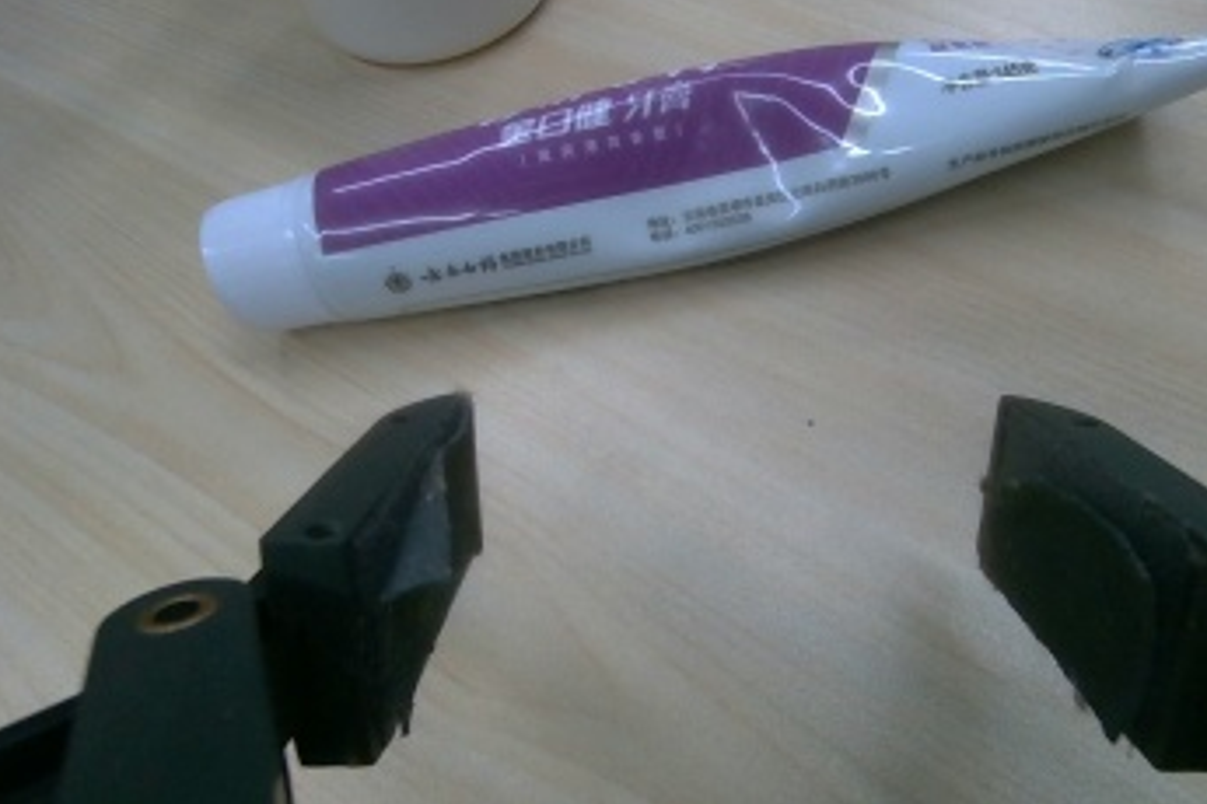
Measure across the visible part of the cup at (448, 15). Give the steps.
True size ≈ 5.6 cm
Edges: (309, 15), (526, 15)
Apparent size = 526 − 309 = 217 px
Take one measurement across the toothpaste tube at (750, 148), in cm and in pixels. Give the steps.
True size ≈ 3.4 cm
Edges: (730, 63), (774, 243)
Apparent size = √((774 − 730)² + (243 − 63)²) = 185 px
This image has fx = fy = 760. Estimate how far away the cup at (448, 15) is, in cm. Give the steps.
Depth = focal length × true size / apparent size = 760 × 5.6 / 217 = 19.6 cm
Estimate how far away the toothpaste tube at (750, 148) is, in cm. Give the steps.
Depth = focal length × true size / apparent size = 760 × 3.4 / 185 = 14.0 cm
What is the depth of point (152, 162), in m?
0.20
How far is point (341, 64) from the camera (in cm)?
20.6
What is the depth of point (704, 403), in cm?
14.1
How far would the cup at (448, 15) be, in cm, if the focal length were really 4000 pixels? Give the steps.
Depth = focal length × true size / apparent size = 4000 × 5.6 / 217 = 103.2 cm
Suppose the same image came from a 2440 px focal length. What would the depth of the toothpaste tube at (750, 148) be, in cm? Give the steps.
Depth = focal length × true size / apparent size = 2440 × 3.4 / 185 = 44.8 cm
